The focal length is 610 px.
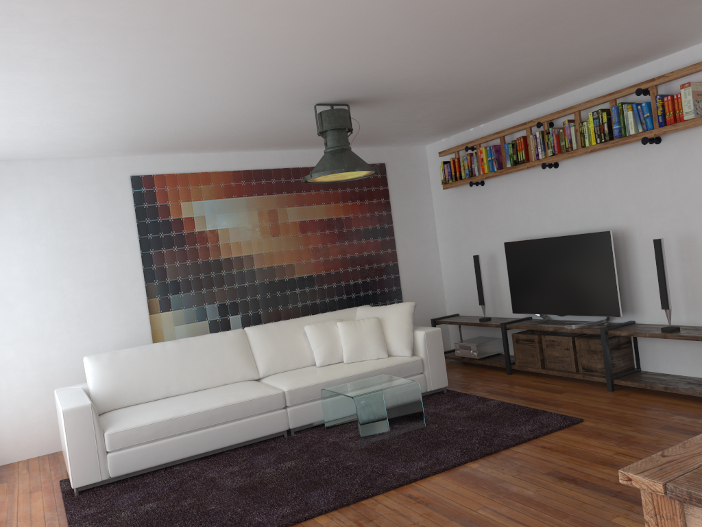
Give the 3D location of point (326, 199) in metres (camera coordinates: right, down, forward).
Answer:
(-0.26, -0.69, 6.52)

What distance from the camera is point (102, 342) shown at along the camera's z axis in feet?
17.7

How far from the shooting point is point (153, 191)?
5.66 metres

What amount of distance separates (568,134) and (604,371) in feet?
6.55

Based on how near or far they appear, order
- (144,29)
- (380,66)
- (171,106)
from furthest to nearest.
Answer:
(171,106) > (380,66) > (144,29)

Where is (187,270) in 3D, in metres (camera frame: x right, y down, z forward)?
(-1.55, 0.07, 5.78)

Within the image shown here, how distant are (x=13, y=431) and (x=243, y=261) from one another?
245cm

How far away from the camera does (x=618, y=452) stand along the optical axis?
3563mm

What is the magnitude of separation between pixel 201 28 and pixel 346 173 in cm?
181

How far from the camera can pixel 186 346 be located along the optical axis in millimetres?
5012

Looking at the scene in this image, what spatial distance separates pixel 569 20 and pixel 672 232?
2.04 metres

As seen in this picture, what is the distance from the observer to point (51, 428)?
17.0 ft

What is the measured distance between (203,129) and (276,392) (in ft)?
7.15

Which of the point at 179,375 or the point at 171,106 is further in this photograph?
the point at 179,375

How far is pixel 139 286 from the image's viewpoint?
5575mm

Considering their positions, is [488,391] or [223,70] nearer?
[223,70]

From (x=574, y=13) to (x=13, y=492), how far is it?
476cm

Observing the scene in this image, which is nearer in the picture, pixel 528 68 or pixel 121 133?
pixel 528 68

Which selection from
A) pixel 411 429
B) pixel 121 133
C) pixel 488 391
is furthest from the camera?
pixel 488 391

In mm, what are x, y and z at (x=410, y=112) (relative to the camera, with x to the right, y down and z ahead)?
(524, -1314, 5311)

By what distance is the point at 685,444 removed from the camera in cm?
163

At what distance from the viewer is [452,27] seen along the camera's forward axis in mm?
3317

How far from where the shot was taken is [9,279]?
5.08 metres
